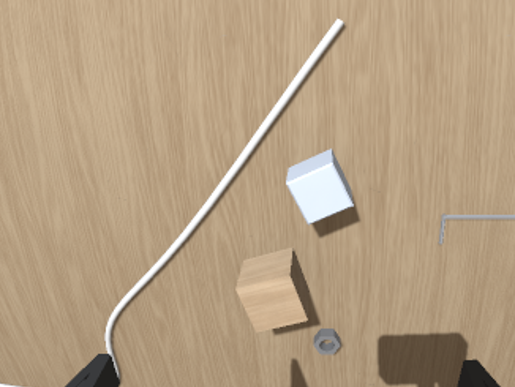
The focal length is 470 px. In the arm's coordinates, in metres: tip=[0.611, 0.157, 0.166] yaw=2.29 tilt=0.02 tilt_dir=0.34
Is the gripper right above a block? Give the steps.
Block: pixel (319, 187)
Where the gripper would land: (303, 178)
Error right in the picture ≈ 0.010 m
Error up in the picture ≈ -0.006 m
Picture right, in the arm's axes = (cos(yaw), sin(yaw)) = (cos(2.29), sin(2.29)) = (-0.659, 0.752)
Picture up, in the arm's axes = (-sin(yaw), cos(yaw)) = (-0.752, -0.659)
Move = error right · picture right + error up · picture up = 0.010 · (-0.659, 0.752) + (-0.006) · (-0.752, -0.659) = (-0.002, 0.011) m
Target = tip + move = (0.611, 0.157) + (-0.002, 0.011) = (0.609, 0.168) m
Distance to move = √((-0.002)² + 0.011²) = 0.011 m
Lined up (within 0.02 m)? 0.011 < 0.02, so yes
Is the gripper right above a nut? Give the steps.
Nut: pixel (326, 346)
Where the gripper would land: (303, 178)
Error right in the picture ≈ 0.015 m
Error up in the picture ≈ -0.157 m
Picture right, in the arm's axes = (cos(yaw), sin(yaw)) = (cos(2.29), sin(2.29)) = (-0.659, 0.752)
Picture up, in the arm's axes = (-sin(yaw), cos(yaw)) = (-0.752, -0.659)
Move = error right · picture right + error up · picture up = 0.015 · (-0.659, 0.752) + (-0.157) · (-0.752, -0.659) = (0.108, 0.115) m
Target = tip + move = (0.611, 0.157) + (0.108, 0.115) = (0.719, 0.272) m
Distance to move = √(0.108² + 0.115²) = 0.158 m
Lined up (within 0.02 m)? 0.158 ≥ 0.02, so no
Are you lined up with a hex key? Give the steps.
Hex key: pixel (444, 217)
Where the gripper would land: (303, 178)
Error right in the picture ≈ 0.100 m
Error up in the picture ≈ -0.039 m
Picture right, in the arm's axes = (cos(yaw), sin(yaw)) = (cos(2.29), sin(2.29)) = (-0.659, 0.752)
Picture up, in the arm's axes = (-sin(yaw), cos(yaw)) = (-0.752, -0.659)
Move = error right · picture right + error up · picture up = 0.100 · (-0.659, 0.752) + (-0.039) · (-0.752, -0.659) = (-0.037, 0.101) m
Target = tip + move = (0.611, 0.157) + (-0.037, 0.101) = (0.574, 0.258) m
Distance to move = √((-0.037)² + 0.101²) = 0.108 m
Lined up (within 0.02 m)? 0.108 ≥ 0.02, so no
